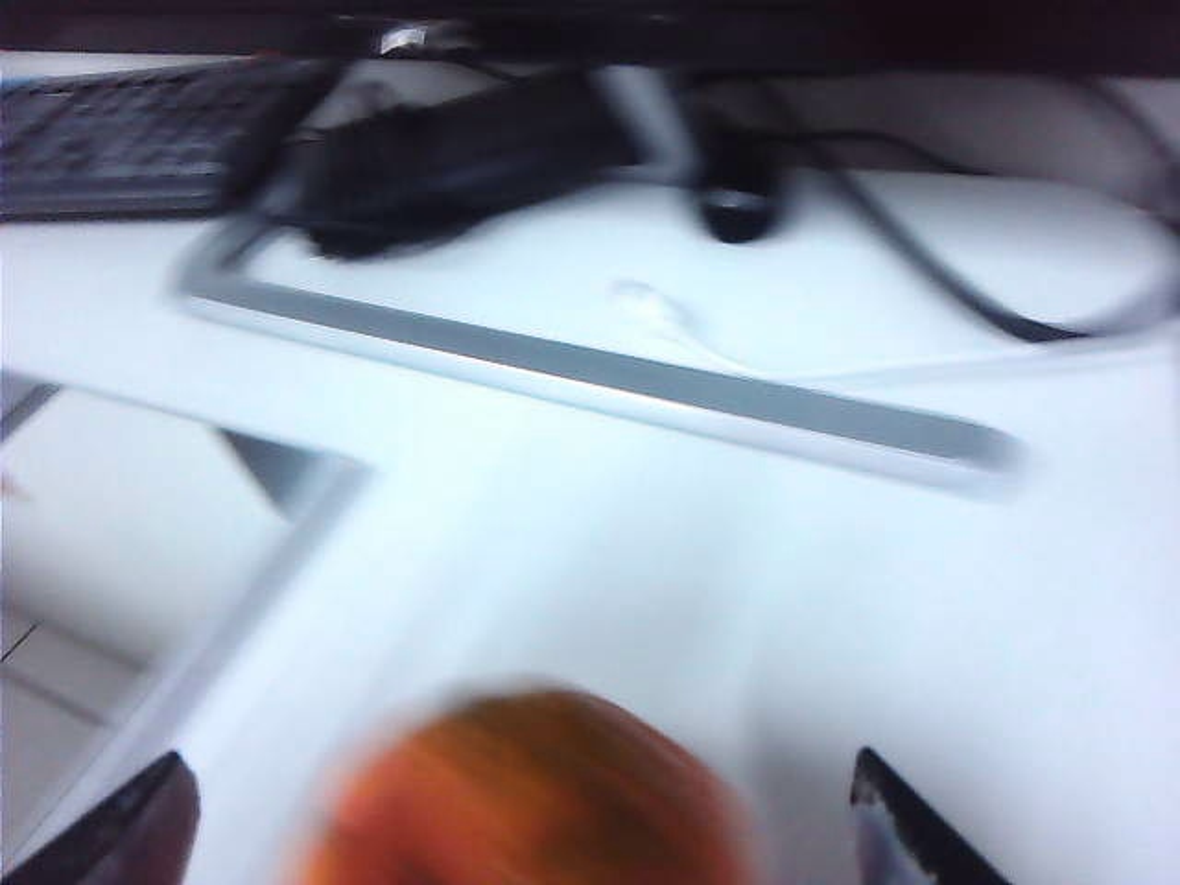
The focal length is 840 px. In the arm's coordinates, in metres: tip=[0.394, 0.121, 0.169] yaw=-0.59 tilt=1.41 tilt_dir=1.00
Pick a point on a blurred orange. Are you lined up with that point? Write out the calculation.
Blurred orange: pixel (537, 784)
Spot straight below the gripper: (548, 830)
Offset right in the image ≈ -0.002 m
Offset up in the image ≈ 0.006 m
Image right, in the arm's axes = (cos(yaw), sin(yaw)) = (cos(-0.59), sin(-0.59)) = (0.831, -0.556)
Image up, in the arm's axes = (-sin(yaw), cos(yaw)) = (0.556, 0.831)
Move = offset right × image right + offset up × image up = -0.002 × (0.831, -0.556) + 0.006 × (0.556, 0.831) = (0.002, 0.006) m
Goal = tip + move = (0.394, 0.121) + (0.002, 0.006) = (0.396, 0.127) m
Distance to move = √(0.002² + 0.006²) = 0.006 m
Lined up (within 0.02 m)? 0.006 < 0.02, so yes
